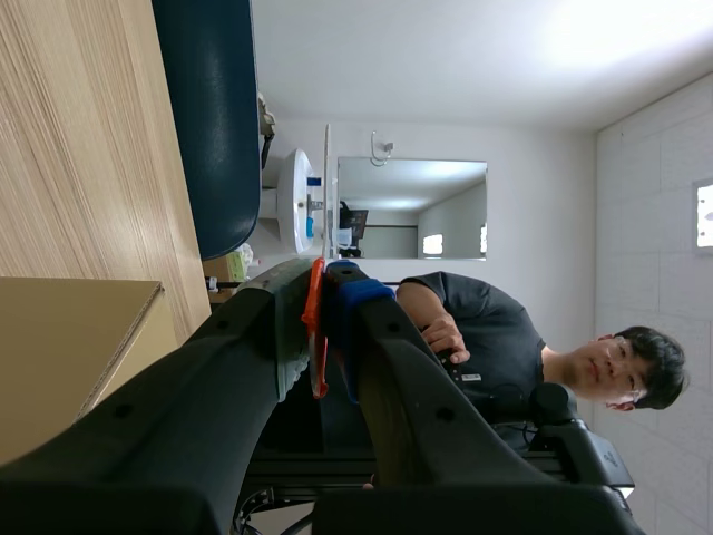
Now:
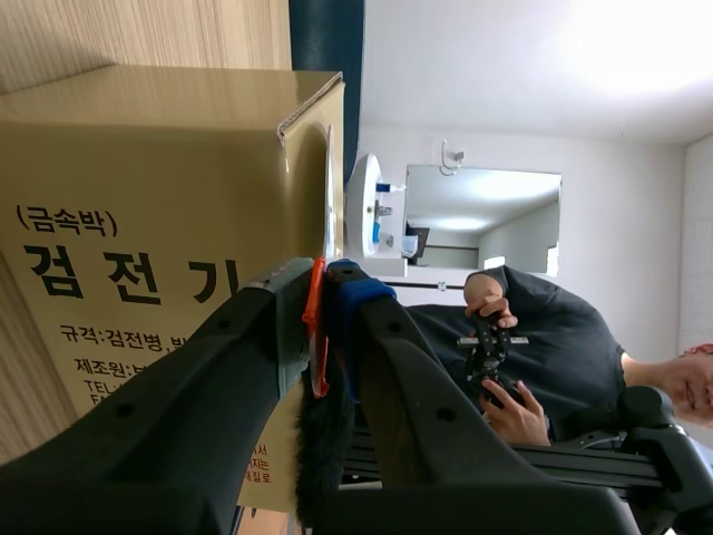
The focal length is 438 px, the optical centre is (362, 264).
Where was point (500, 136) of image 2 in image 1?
[427, 125]
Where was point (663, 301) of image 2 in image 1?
[581, 278]
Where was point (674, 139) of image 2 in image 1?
[587, 126]
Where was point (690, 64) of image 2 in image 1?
[594, 60]
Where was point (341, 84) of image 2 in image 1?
[158, 295]
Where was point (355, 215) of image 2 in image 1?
[286, 211]
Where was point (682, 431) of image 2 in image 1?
[582, 425]
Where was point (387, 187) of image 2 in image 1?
[318, 181]
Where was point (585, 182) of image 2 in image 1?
[509, 168]
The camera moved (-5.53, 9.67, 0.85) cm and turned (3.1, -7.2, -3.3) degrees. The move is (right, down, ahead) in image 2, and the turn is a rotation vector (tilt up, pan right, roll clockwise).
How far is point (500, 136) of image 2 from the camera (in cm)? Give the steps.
In image 1: (427, 125)
Lens distortion: small
With the camera's turn undone = (427, 125) rotated by (-3.1, 7.2, 3.3) degrees = (491, 153)
Disparity in y = 153 - 136 = 17 px
Pixels from centre = 153 - 264 = -111 px
Depth = (focal length * move down - pixels from centre * move ahead) / disparity = (438 * 9.67 - (-111) * 0.85) / 17 = (4235.46 - (-94.35)) / 17 = 4329.81 / 17 = 254.7 cm
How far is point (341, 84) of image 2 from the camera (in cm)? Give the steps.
In image 1: (158, 295)
Lens distortion: small
With the camera's turn undone = (158, 295) rotated by (-3.1, 7.2, 3.3) degrees = (219, 307)
Disparity in y = 307 - 84 = 223 px
Pixels from centre = 307 - 264 = 43 px
Depth = (focal length * move down - pixels from centre * move ahead) / disparity = (438 * 9.67 - 43 * 0.85) / 223 = (4235.46 - 36.55) / 223 = 4198.91 / 223 = 18.8 cm
